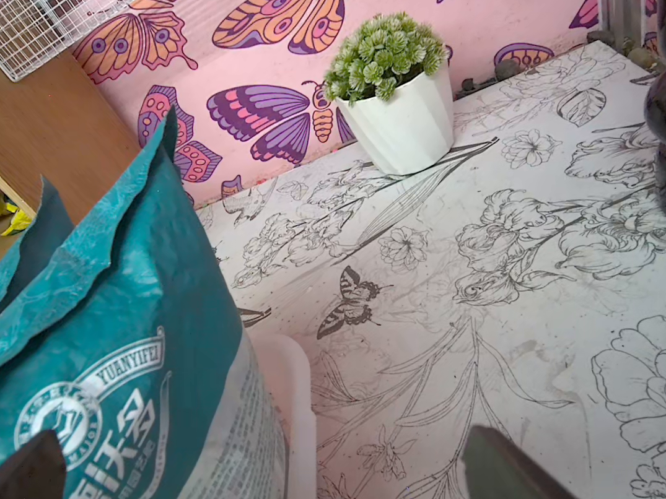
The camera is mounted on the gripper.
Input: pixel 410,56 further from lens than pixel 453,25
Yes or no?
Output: No.
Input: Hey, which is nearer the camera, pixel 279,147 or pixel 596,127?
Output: Pixel 596,127.
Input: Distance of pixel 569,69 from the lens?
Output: ~0.571 m.
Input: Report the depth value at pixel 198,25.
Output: ~0.564 m.
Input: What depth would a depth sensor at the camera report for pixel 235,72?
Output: ~0.613 m.
